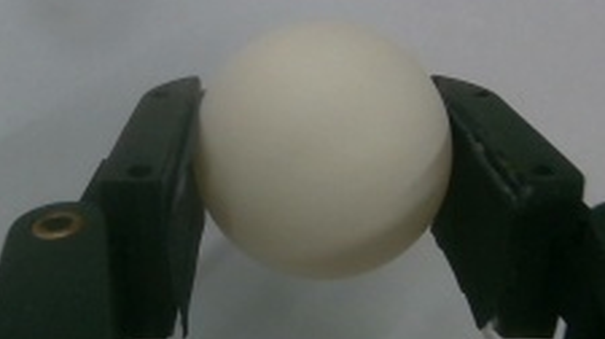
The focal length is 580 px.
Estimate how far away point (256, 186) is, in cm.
7.1
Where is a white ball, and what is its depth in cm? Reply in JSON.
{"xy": [324, 157], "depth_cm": 6.8}
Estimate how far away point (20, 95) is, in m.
0.147
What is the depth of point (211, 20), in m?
0.169
